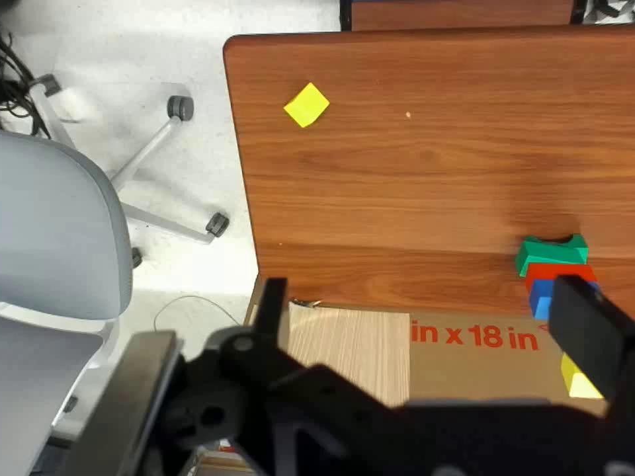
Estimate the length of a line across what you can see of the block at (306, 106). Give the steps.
Real size ≈ 4.1 cm
Edges: (293, 119), (321, 93)
Size in pixels = sqrt((321 - 293)^2 + (119 - 93)^2) = 38 px
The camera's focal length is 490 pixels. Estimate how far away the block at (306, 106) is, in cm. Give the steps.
Distance = focal length * real size / size in pixels = 490 * 4.1 / 38 = 52.9 cm
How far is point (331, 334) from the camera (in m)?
0.645
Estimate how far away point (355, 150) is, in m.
0.536
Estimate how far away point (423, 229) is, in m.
0.580
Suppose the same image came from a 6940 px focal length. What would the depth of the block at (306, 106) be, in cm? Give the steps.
Distance = focal length * real size / size in pixels = 6940 * 4.1 / 38 = 748.8 cm
